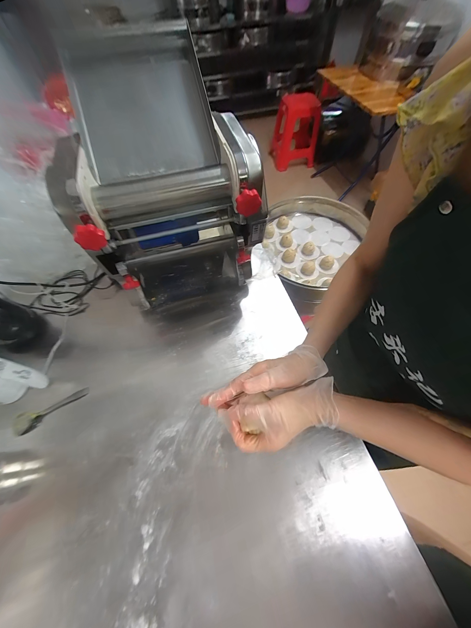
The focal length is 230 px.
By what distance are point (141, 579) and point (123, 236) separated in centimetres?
64.7

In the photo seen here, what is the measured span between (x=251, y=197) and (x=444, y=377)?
0.363 m

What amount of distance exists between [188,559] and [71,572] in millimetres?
199

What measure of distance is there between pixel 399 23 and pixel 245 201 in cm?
204.3

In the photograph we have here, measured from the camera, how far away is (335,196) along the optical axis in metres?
2.228

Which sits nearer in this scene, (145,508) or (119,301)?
(145,508)

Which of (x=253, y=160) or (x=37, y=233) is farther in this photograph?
(x=37, y=233)

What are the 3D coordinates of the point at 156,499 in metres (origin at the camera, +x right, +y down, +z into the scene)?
(-0.155, 0.361, 0.448)

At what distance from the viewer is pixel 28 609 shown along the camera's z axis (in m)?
0.444

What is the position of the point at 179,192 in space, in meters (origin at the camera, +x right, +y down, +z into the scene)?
(-0.102, -0.223, 0.422)

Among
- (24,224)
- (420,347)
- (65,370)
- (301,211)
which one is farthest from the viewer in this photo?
(301,211)

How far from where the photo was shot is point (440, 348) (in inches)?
9.69

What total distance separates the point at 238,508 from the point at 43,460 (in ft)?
1.505

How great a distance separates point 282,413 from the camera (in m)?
0.300

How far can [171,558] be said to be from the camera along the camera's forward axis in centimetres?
40.8

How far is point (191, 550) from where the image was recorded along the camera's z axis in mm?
413

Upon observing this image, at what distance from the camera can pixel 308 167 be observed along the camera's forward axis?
219.7 centimetres

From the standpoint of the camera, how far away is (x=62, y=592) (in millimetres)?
383

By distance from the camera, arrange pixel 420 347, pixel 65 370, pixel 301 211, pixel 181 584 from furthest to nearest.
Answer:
1. pixel 301 211
2. pixel 65 370
3. pixel 181 584
4. pixel 420 347

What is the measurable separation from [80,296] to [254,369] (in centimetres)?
61.4

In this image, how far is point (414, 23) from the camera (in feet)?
4.371

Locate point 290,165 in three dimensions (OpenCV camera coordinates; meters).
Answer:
(0.528, -1.426, 2.201)

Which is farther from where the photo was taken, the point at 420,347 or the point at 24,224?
the point at 24,224
